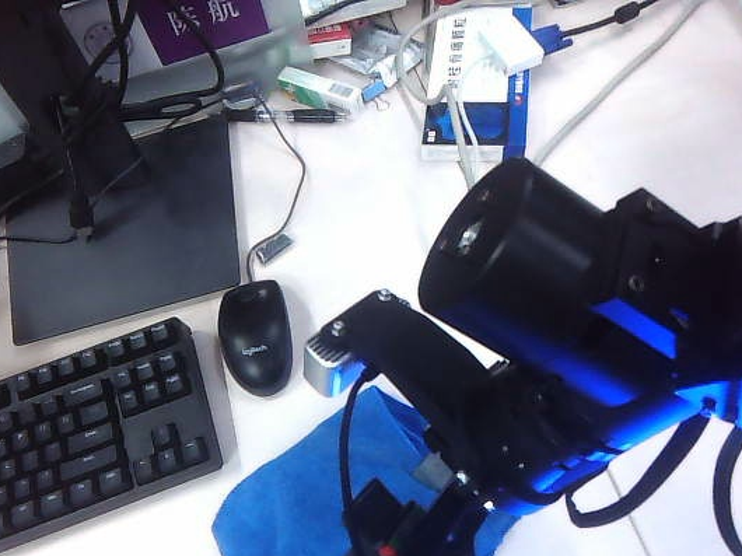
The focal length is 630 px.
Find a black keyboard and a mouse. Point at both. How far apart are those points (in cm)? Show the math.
Black keyboard: pixel (38, 436), depth ≈ 51.7 cm
Mouse: pixel (254, 336), depth ≈ 52.9 cm
Offset across the image ≈ 19.0 cm
Depth offset = 52.9 - 51.7 = 1.2 cm
Total distance = sqrt(offset across the image^2 + depth offset^2) = sqrt(19.0^2 + 1.2^2) = 19.0 cm
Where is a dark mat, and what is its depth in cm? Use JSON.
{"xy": [121, 224], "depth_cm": 64.1}
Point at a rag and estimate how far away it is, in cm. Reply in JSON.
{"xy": [303, 518], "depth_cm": 46.3}
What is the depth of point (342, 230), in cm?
60.7
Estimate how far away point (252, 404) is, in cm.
54.1
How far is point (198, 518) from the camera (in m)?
0.505
